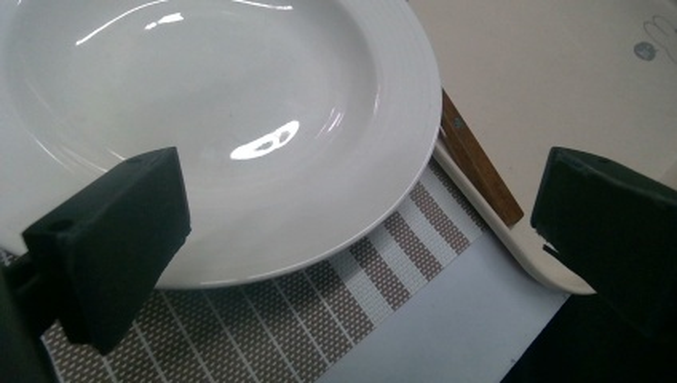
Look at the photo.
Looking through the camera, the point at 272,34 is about 19.4 cm away.
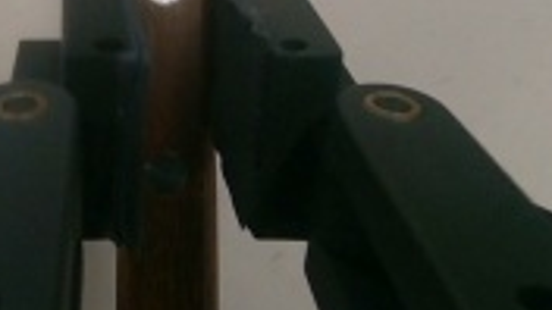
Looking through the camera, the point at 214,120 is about 10.0 cm away.
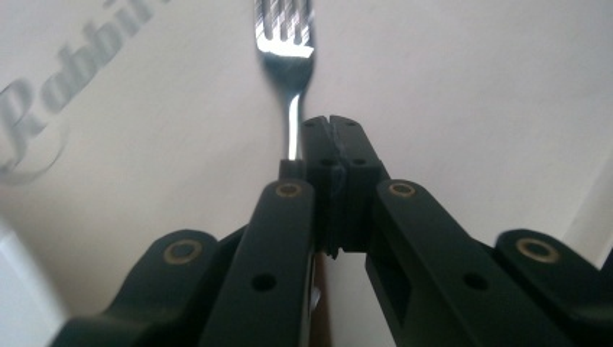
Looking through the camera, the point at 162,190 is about 12.3 cm away.
